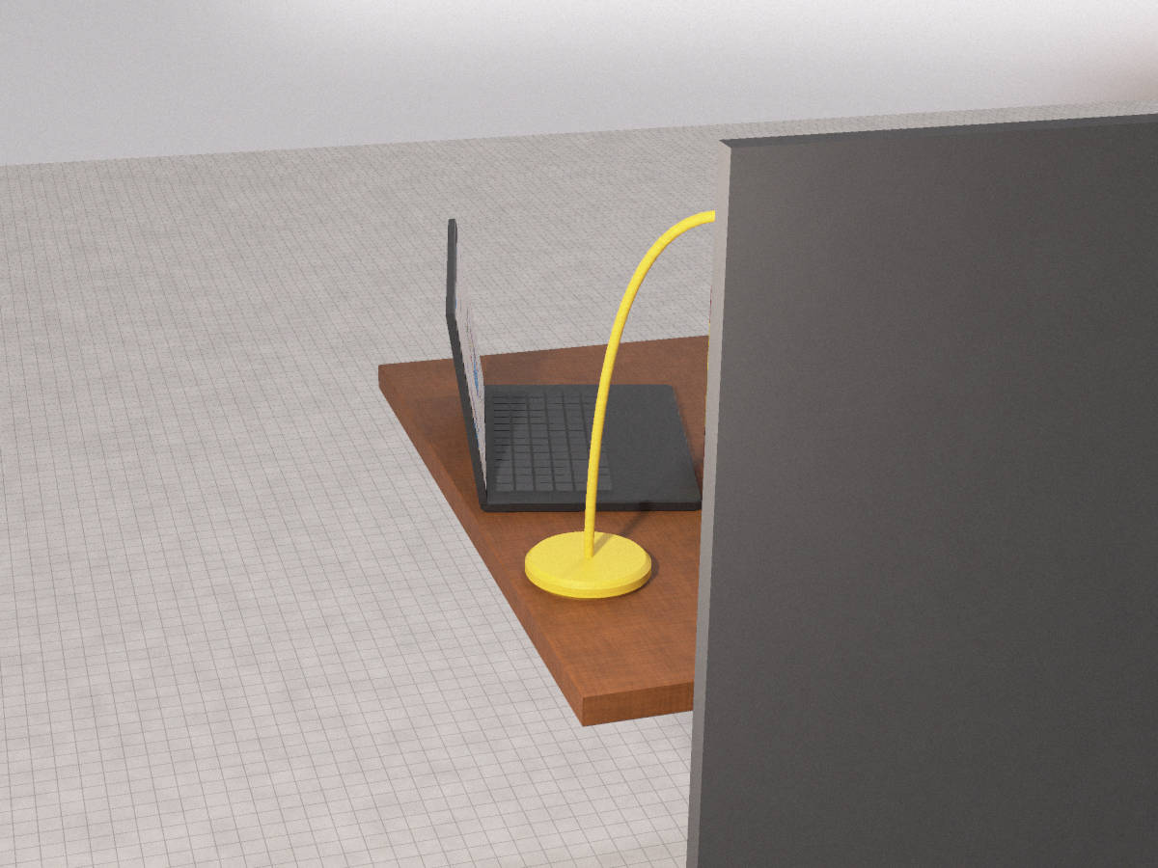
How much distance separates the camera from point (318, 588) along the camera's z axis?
3356 mm

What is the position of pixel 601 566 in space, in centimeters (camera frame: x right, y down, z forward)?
(2.0, 11.6, 171.6)

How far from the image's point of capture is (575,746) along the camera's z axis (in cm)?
289.5

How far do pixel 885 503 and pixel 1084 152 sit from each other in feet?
0.80

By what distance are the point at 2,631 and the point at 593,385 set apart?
1.47 metres

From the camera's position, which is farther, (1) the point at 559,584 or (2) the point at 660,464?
(2) the point at 660,464

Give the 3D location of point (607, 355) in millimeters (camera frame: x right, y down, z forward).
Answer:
(24, -66, 1648)

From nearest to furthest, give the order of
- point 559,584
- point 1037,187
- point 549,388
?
point 1037,187, point 559,584, point 549,388

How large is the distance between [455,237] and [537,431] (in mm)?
216

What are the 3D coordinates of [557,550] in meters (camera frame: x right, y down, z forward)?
(-0.019, 0.103, 1.745)

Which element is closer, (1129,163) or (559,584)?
(1129,163)

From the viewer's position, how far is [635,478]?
190.9cm

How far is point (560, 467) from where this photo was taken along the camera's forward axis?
193.3 centimetres

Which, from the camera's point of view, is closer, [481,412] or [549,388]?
[481,412]

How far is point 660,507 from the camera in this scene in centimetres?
186.5

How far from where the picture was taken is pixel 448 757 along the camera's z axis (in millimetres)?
2862

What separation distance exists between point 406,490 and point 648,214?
2.01 metres

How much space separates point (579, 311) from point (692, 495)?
2.89m

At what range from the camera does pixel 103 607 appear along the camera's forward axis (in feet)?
10.76

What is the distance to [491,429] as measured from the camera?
2.02 m

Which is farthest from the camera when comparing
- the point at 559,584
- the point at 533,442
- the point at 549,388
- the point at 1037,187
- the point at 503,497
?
the point at 549,388

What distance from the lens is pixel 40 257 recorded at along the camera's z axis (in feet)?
16.66

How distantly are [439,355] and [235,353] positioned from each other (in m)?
0.46
